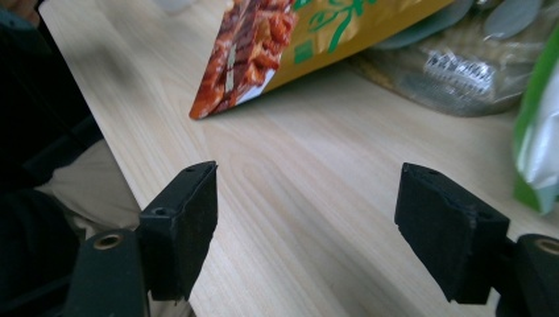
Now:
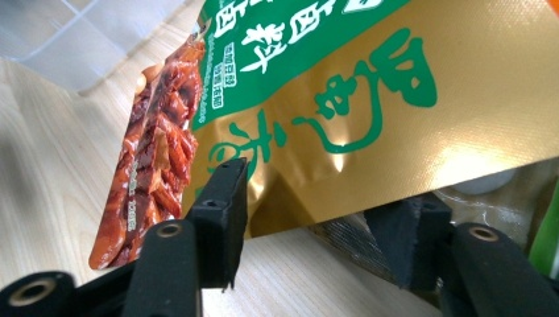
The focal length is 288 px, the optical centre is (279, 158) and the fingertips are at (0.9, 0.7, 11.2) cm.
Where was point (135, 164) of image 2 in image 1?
[232, 48]
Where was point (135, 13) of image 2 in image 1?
out of view
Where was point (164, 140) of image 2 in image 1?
[265, 23]
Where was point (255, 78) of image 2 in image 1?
out of view
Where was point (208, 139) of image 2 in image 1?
[310, 11]
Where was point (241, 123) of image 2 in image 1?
out of view
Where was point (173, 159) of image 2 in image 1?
[274, 33]
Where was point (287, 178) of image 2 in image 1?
[378, 18]
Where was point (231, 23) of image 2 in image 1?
out of view
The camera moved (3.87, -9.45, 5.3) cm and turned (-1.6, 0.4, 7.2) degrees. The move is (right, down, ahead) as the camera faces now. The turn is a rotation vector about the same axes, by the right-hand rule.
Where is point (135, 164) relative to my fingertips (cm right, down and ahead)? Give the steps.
Same point in image 1: (232, 48)
Lens distortion: small
With the camera's turn undone = (232, 48) rotated by (1.6, -0.4, -7.2) degrees = (215, 46)
Disparity in y = 46 − 164 = -118 px
Pixels from centre = 46 − 158 = -112 px
Depth = (focal length × move down − pixels from centre × move ahead) / disparity = (288 × (-9.45) − (-112) × 5.3) / (-118) = (-2721.6 − (-593.6)) / (-118) = -2128 / (-118) = 18.0 cm
Right of the camera = (x − centre x) × depth / focal length = (135 − 279) × 18.0 / 288 = -9.0 cm
Down from the camera = (y − centre y) × depth / focal length = (164 − 158) × 18.0 / 288 = 0.4 cm
Offset = (right, down, depth) − fingertips = (-9.0, 0.4, 18.0) − (0.9, 0.7, 11.2) = (-9.9, -0.3, 6.8) cm
Between the fingers? no
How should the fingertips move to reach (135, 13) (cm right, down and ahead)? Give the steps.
Same point in image 1: out of view, so can't triangulate
Depth by eye ≈ 24.6 cm
Right of the camera ≈ -12.5 cm
Down from the camera ≈ -12.5 cm
Offset = (right, down, depth) − fingertips = (-12.5, -12.5, 24.6) − (0.9, 0.7, 11.2) = (-13.4, -13.2, 13.4) cm
Between the fingers? no
